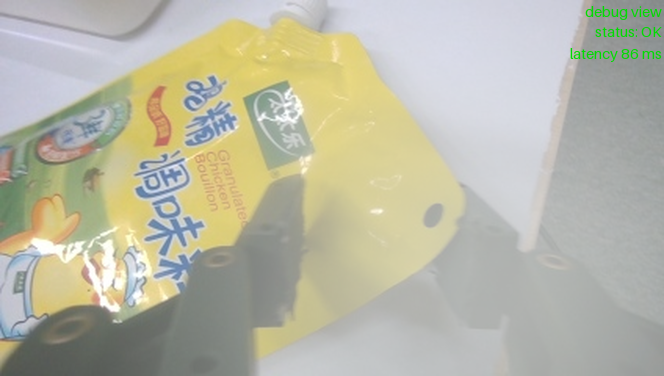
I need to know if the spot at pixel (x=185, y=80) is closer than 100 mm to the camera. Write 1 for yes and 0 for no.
0
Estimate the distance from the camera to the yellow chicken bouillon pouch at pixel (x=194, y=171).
About 124 mm
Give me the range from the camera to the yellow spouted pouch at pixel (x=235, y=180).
About 123 mm
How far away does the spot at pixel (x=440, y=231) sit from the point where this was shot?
About 86 mm
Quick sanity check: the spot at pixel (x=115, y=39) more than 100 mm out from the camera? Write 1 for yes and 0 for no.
1
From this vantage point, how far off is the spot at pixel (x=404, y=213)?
About 90 mm
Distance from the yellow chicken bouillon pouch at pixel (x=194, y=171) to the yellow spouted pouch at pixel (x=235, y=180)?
About 16 mm
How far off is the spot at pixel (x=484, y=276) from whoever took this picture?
About 74 mm
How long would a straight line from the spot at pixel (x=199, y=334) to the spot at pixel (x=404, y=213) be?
About 57 mm
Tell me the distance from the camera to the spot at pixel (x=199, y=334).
About 51 mm
